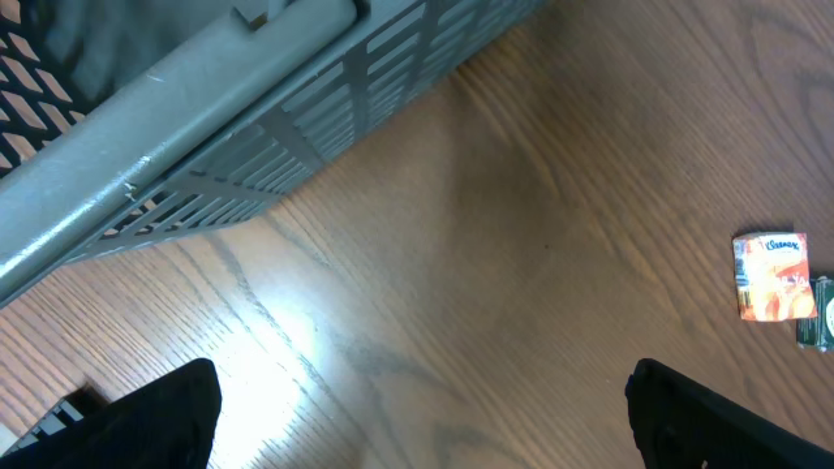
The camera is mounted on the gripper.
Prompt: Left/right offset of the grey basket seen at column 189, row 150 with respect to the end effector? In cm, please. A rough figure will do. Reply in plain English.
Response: To line the gripper up with the grey basket, it needs to move 7cm to the left.

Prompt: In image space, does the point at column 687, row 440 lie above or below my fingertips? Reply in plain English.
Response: The point at column 687, row 440 appears below the fingertips in the 2D image.

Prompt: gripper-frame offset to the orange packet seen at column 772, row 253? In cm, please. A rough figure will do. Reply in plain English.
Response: The fingertips will meet the orange packet seen at column 772, row 253 after a gripper-frame move of 30cm to the right, 10cm down and 24cm forward.

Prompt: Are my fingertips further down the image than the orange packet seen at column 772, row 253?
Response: Yes.

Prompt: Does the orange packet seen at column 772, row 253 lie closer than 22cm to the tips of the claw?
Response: No.

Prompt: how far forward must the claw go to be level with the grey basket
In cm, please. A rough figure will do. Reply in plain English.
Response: Projected onto the approach axis, the distance from the fingertips to the grey basket comes to 5cm.

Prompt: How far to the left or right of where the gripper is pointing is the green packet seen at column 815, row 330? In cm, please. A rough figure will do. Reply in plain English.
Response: To line the gripper up with the green packet seen at column 815, row 330, it needs to move 35cm to the right.

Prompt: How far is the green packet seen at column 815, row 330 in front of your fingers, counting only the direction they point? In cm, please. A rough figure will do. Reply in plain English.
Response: The gripper's remaining advance to be level with the green packet seen at column 815, row 330 is 23cm.

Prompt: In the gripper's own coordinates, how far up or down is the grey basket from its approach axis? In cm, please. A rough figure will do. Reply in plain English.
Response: The vertical component of the grey basket's offset from the gripper axis, in the wrist image, is 4cm up.

